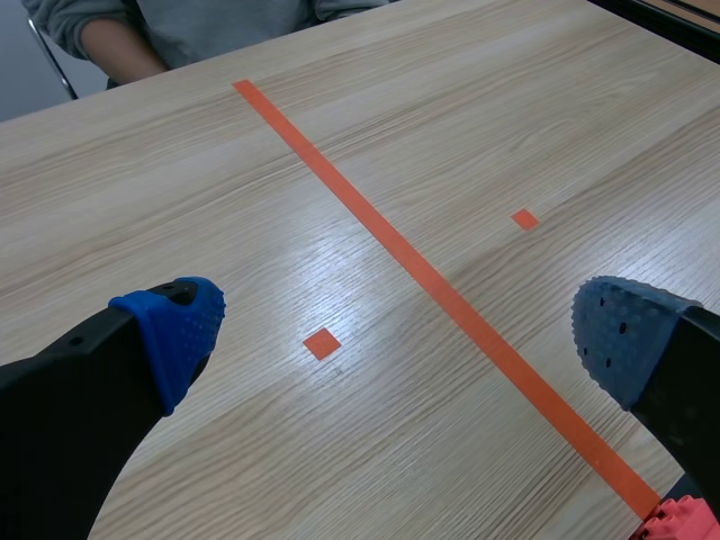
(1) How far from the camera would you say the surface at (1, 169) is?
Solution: 41.1 cm.
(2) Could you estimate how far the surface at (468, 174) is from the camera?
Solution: 42.4 cm.
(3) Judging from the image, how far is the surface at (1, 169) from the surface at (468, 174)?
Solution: 44.1 cm.
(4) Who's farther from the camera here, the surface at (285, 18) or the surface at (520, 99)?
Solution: The surface at (285, 18).
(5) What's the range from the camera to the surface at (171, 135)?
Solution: 44.3 cm.
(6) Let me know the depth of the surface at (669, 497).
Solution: 27.2 cm.
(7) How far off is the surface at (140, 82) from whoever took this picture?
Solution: 49.1 cm.
